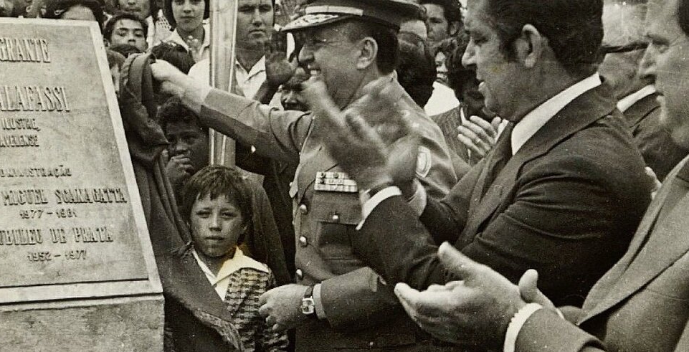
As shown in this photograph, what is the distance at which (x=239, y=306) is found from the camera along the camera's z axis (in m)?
3.72

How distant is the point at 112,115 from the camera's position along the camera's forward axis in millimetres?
3341

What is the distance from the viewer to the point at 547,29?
2502 mm

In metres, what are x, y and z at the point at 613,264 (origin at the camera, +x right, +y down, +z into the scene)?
(0.64, 0.21, 2.41)

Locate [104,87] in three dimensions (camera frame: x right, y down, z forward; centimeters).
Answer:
(-81, -30, 338)

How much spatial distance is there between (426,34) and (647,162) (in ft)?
6.41

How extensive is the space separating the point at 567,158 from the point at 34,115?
68.3 inches

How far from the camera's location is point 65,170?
320 centimetres

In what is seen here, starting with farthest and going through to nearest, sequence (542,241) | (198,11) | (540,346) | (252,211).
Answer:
(198,11) → (252,211) → (542,241) → (540,346)

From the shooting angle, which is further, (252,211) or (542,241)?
(252,211)

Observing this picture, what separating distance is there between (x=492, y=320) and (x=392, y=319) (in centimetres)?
141

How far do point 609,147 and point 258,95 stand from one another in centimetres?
239

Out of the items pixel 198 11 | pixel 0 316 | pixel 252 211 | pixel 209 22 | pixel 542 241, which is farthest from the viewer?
pixel 198 11

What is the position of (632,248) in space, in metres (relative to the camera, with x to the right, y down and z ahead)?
(0.57, 0.15, 2.04)

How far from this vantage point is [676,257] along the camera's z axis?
6.00 feet

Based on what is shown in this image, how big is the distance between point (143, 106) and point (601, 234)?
1.77 m

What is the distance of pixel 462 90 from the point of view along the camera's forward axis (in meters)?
4.37

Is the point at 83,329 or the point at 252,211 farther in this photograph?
the point at 252,211

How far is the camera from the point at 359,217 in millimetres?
3296

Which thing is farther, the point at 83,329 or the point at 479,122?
the point at 479,122

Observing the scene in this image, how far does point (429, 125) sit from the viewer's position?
336 cm

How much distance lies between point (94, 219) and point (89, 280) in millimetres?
209

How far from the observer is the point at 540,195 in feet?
7.70
